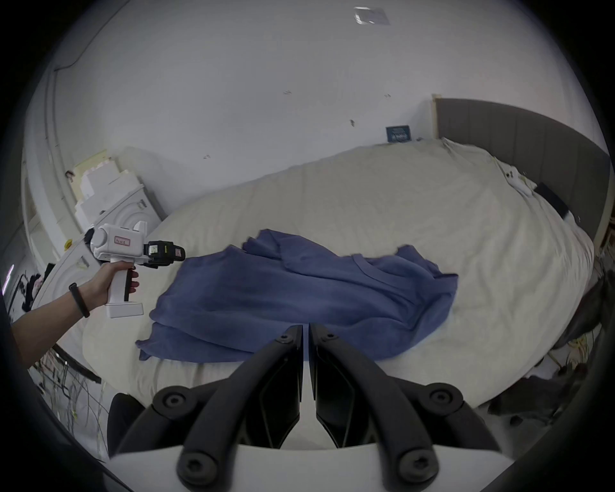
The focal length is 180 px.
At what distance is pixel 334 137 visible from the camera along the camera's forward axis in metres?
1.015

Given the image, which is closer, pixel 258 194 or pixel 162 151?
pixel 258 194

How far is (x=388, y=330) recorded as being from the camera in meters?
0.204

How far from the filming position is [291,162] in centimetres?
111.4

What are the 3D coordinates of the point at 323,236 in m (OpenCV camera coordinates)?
(0.036, -0.022, 0.409)

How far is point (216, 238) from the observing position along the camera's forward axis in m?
0.547

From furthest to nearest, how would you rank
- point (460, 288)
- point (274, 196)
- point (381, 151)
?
point (381, 151) > point (274, 196) > point (460, 288)

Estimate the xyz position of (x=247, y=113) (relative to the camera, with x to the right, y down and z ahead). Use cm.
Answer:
(-37.2, -82.2, 89.8)

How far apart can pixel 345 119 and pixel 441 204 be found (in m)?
0.892

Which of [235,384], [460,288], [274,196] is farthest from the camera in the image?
[274,196]

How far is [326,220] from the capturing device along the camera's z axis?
17.88 inches

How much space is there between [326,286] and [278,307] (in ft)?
0.277

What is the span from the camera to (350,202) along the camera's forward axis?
0.495m

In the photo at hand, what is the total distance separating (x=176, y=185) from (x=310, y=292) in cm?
145.8

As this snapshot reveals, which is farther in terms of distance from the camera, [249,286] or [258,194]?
[258,194]

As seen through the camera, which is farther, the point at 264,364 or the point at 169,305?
the point at 169,305

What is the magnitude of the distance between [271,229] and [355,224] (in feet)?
0.700

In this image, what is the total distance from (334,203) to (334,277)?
0.276 meters

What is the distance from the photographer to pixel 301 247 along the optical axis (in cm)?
37.6

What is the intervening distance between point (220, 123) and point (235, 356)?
1.265 m

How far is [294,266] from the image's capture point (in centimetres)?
33.7

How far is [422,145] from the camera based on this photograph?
79.3 cm

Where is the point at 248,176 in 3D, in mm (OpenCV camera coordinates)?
(-408, -483, 1155)
